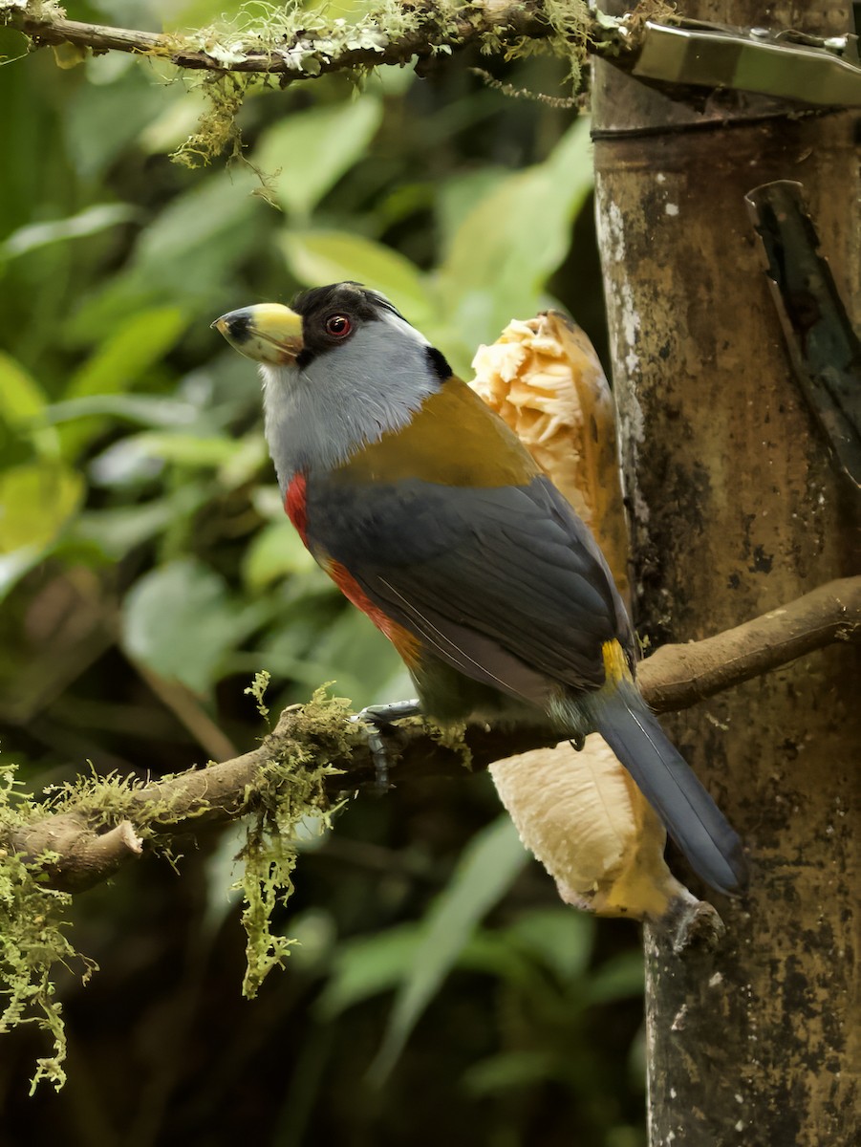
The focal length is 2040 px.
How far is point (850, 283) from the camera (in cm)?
52.2
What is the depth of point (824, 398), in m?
0.51
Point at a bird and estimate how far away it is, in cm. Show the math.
Location: (460, 547)
Edge pixels: (263, 304), (735, 891)
Size in the image = sqrt((735 - 263)^2 + (891 - 304)^2) = 753 px
Real size: about 19.7 cm
Depth = focal length * real size / size in the image = 2040 * 19.7 / 753 = 53.4 cm
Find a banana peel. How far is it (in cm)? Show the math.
Location: (590, 779)
Edge pixels: (544, 315), (613, 912)
Size in the image = sqrt((613 - 544)^2 + (912 - 315)^2) = 601 px
Real size: about 15.8 cm
Depth = focal length * real size / size in the image = 2040 * 15.8 / 601 = 53.6 cm
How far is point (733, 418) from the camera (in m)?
0.52
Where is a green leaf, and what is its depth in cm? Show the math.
Location: (452, 928)
Edge pixels: (374, 1077), (509, 820)
Size in the image = sqrt((509 - 374)^2 + (1077 - 820)^2) = 290 px
Real size: about 11.2 cm
Depth = focal length * real size / size in the image = 2040 * 11.2 / 290 = 78.8 cm
